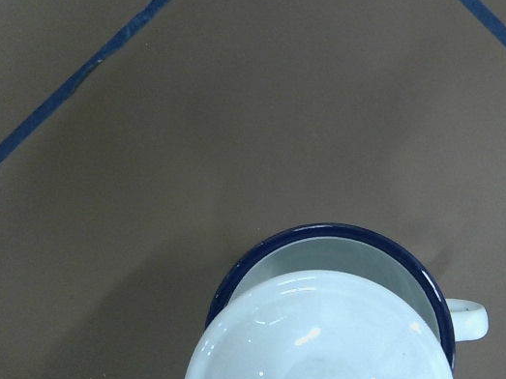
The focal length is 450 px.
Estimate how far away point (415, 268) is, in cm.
21.0
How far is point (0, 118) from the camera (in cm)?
31.1
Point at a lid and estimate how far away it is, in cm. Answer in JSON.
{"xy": [328, 338], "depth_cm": 15.8}
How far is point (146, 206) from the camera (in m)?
0.30
